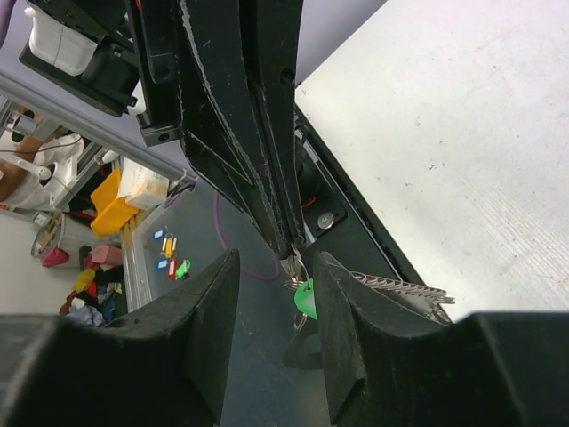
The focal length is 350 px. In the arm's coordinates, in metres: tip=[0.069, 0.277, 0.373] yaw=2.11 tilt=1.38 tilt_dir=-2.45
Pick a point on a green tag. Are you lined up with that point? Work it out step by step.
Green tag: at (305, 293)
Spot straight below the gripper: (464, 338)
Error right in the image ~ -0.004 m
Error up in the image ~ -0.010 m (as if seen from straight overhead; perspective puts the point's pixel above the landing spot)
Image right, in the arm's axes = (cos(yaw), sin(yaw)) = (cos(2.11), sin(2.11)) = (-0.513, 0.858)
Image up, in the arm's axes = (-sin(yaw), cos(yaw)) = (-0.858, -0.513)
Move = error right * image right + error up * image up = -0.004 * (-0.513, 0.858) + (-0.010) * (-0.858, -0.513) = (0.011, 0.002) m
Goal = tip + move = (0.069, 0.277) + (0.011, 0.002) = (0.080, 0.279) m
Distance to move = sqrt(0.011**2 + 0.002**2) = 0.011 m
Lined up (within 0.02 m)? 0.011 < 0.02, so yes
